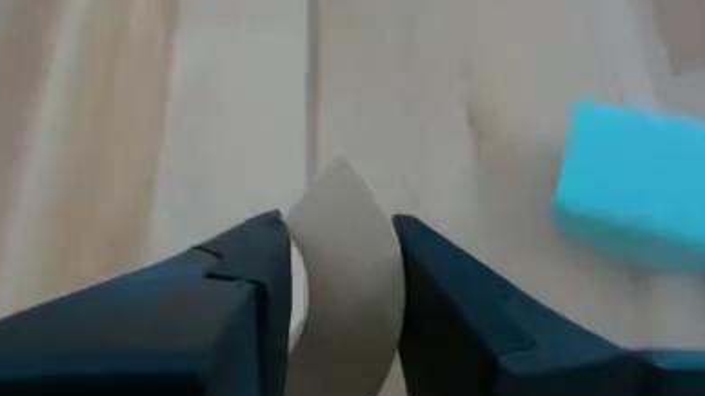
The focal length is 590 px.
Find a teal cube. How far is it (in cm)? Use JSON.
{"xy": [656, 202], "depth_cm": 11.8}
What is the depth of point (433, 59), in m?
0.167
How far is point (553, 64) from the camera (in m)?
0.158
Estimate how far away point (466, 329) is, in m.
0.068
